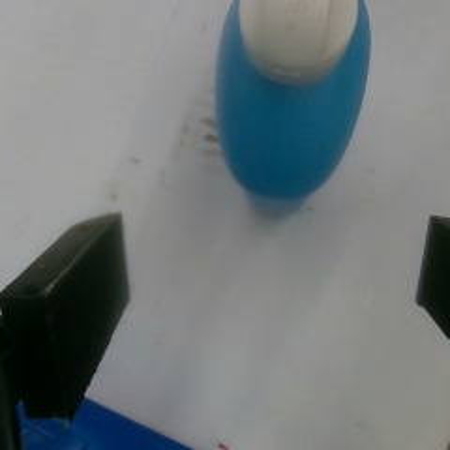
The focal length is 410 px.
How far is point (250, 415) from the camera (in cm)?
29.8
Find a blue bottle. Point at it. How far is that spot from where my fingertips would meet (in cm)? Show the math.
Where the fingertips would meet: pixel (267, 252), depth ≈ 11.4 cm
Blue bottle: pixel (295, 47), depth ≈ 11.0 cm
Forward = object depth - fingertip depth = 11.0 - 11.4 = -0.4 cm
Right of the fingertips ≈ 0.7 cm
Down from the fingertips ≈ -5.6 cm
Straight-line distance = √(forward² + right² + down²) = √((-0.4)² + 0.7² + (-5.6)²) = 5.7 cm
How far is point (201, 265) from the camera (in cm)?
30.2
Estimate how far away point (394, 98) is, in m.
0.291
